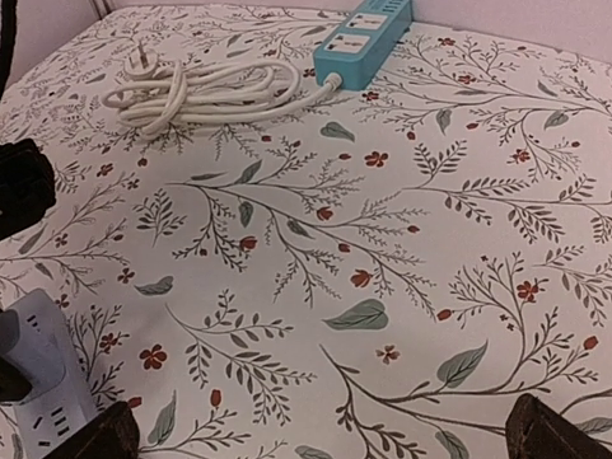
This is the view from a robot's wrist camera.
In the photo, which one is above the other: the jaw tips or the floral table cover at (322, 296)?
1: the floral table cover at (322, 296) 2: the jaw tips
1
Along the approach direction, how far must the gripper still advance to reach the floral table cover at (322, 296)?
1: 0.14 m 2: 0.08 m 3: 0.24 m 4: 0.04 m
1
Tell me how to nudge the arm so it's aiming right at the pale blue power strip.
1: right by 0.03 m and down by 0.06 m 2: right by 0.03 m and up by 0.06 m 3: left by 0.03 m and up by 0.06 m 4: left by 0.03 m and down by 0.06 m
2
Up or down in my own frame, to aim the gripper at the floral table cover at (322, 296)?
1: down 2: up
1
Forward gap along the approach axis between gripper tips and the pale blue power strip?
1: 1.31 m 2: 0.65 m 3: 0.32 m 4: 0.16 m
3
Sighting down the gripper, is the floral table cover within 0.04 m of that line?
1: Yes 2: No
2
